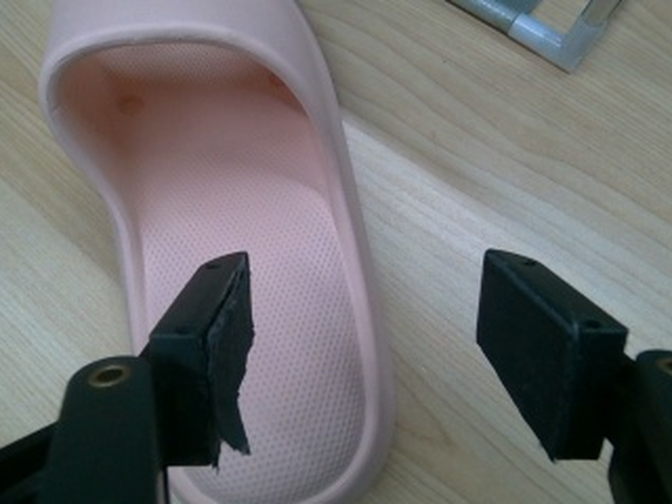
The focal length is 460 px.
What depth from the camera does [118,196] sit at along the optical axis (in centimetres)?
15.4

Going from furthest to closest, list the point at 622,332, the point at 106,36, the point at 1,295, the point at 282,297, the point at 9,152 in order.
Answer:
the point at 9,152 → the point at 1,295 → the point at 282,297 → the point at 106,36 → the point at 622,332

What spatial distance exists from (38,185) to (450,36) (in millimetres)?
206

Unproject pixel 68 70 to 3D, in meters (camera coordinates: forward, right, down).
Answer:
(0.127, -0.076, -0.052)

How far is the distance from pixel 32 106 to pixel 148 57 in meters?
0.068

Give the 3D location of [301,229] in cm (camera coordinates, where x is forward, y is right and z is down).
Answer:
(16.3, -1.2, -0.8)

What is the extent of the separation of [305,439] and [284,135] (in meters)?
0.113

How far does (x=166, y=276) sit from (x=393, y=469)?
0.352 feet

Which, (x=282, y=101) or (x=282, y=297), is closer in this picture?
(x=282, y=297)

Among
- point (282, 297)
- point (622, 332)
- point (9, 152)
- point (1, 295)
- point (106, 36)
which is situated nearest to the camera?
point (622, 332)

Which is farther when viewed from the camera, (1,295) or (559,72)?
(559,72)

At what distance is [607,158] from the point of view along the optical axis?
0.204 meters

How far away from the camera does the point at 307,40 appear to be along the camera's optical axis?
0.178 meters

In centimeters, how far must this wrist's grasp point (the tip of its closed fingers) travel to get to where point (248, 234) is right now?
6.5

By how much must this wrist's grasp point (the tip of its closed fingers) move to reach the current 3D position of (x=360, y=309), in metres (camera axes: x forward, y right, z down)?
(0.044, 0.001, 0.013)

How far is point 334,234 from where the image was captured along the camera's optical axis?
163mm

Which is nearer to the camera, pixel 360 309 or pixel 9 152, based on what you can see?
pixel 360 309

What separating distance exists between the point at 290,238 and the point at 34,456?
0.355 ft

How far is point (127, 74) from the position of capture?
0.638ft

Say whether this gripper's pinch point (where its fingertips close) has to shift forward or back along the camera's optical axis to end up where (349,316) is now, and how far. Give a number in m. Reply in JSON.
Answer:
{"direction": "forward", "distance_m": 0.043}

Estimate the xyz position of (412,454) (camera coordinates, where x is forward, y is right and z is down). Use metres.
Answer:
(0.168, 0.028, 0.075)

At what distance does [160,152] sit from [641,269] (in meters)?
0.202

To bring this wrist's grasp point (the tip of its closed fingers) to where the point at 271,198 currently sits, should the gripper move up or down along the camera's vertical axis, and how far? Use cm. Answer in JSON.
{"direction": "up", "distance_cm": 2.6}

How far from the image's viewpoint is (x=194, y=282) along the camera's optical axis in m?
0.087

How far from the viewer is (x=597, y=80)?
21.6 centimetres

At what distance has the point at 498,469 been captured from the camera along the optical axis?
166 mm

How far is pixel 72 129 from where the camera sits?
0.451 feet
